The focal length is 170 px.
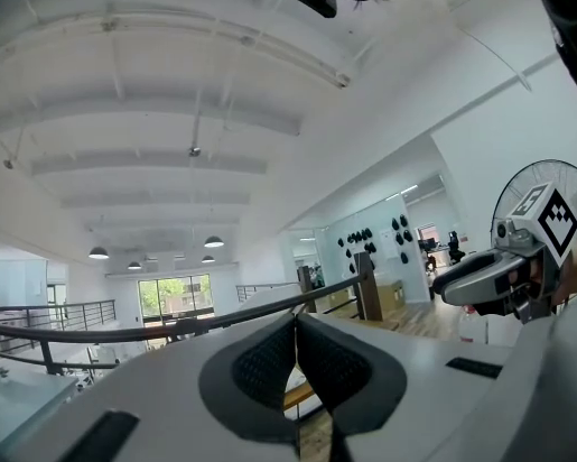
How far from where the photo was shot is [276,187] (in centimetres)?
360.8

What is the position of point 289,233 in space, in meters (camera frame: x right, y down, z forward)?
(0.028, 0.072, 4.337)

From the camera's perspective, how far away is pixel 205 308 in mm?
5727

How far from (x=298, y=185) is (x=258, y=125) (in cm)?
121.3

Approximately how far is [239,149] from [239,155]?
0.588ft

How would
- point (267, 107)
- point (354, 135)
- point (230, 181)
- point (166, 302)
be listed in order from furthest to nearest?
1. point (166, 302)
2. point (230, 181)
3. point (267, 107)
4. point (354, 135)

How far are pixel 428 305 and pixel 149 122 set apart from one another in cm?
571.3

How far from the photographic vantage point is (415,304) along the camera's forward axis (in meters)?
2.757

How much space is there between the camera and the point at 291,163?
3.040 meters

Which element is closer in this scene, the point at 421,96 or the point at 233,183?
the point at 421,96

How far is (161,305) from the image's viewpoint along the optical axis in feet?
16.642

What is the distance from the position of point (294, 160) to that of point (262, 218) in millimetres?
1823

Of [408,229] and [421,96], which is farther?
[408,229]

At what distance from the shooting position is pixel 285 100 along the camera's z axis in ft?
7.277

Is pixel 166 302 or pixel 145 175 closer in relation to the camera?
pixel 145 175

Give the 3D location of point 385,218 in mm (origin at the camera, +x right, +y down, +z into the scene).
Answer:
(2160, -289, 3432)

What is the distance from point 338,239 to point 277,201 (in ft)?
7.043

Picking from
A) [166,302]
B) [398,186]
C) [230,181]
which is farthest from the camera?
[166,302]

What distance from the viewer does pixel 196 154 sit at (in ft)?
6.312

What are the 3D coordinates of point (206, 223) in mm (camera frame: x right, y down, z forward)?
(-2842, -255, 5569)

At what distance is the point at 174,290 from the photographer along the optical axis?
534.8cm

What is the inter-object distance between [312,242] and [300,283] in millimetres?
2122

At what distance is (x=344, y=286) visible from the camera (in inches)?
65.97
